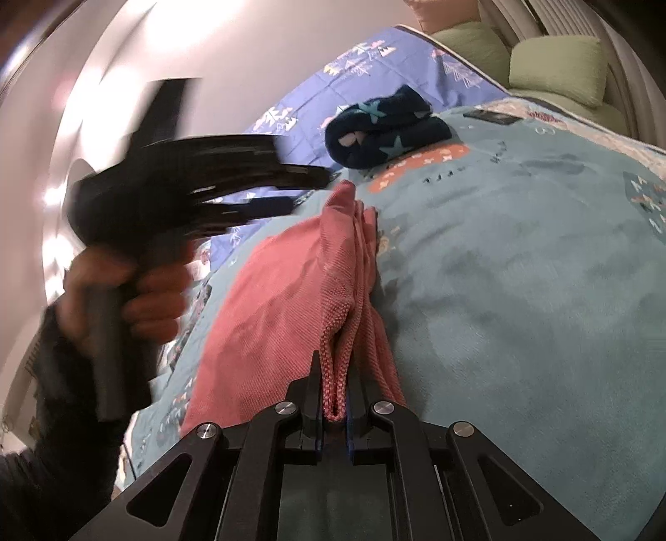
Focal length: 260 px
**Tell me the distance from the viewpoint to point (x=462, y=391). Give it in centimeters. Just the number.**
10.2

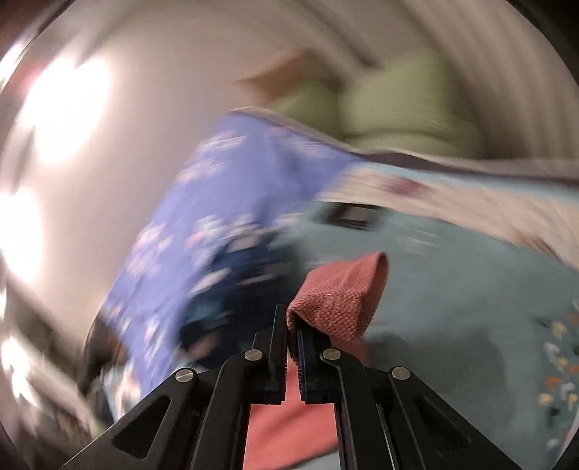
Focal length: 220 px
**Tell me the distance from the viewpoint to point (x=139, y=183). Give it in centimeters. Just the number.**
102.9

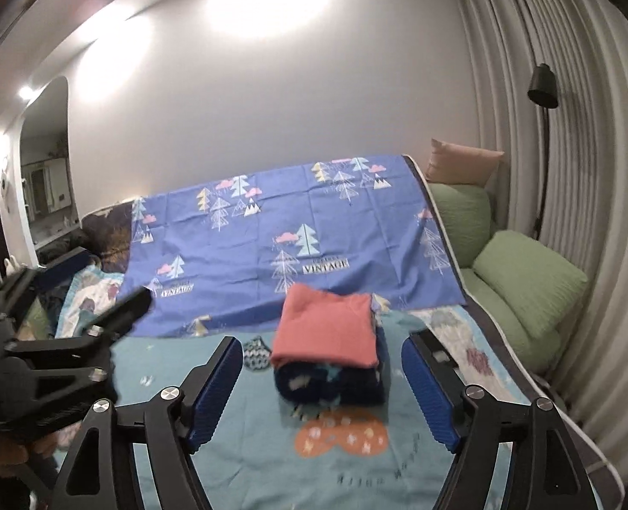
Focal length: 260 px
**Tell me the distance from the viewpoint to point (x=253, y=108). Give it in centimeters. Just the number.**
121.4

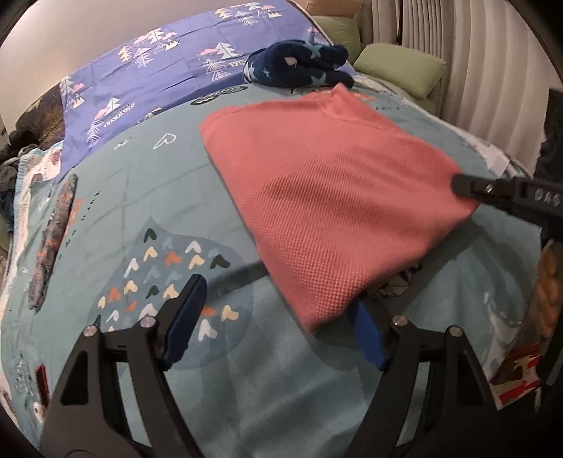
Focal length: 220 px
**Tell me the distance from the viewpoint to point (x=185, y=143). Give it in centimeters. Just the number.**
28.4

